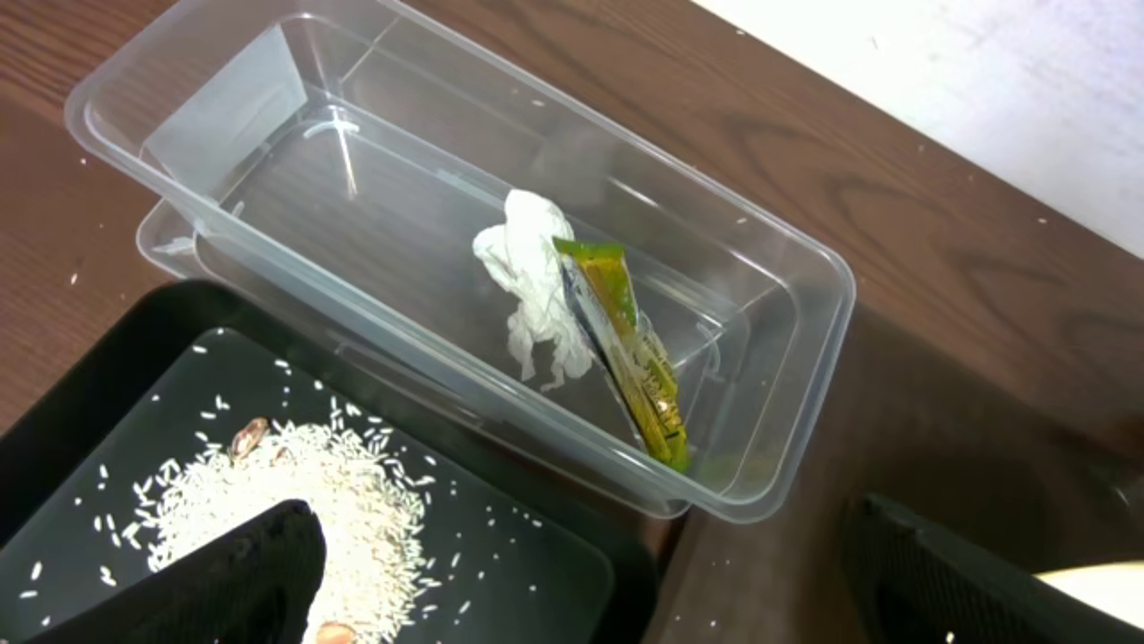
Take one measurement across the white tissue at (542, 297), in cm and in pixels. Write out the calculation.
Real size ≈ 10.3 cm
Edges: (508, 200), (571, 378)
Apparent size = √((571 - 508)² + (378 - 200)²) = 189 px
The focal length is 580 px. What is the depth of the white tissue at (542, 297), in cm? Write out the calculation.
Depth = focal length × real size / apparent size = 580 × 10.3 / 189 = 31.6 cm
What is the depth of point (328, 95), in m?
0.344
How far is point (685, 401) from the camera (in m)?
0.337
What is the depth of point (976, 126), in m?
0.446
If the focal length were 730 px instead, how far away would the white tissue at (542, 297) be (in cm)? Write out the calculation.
Depth = focal length × real size / apparent size = 730 × 10.3 / 189 = 39.8 cm
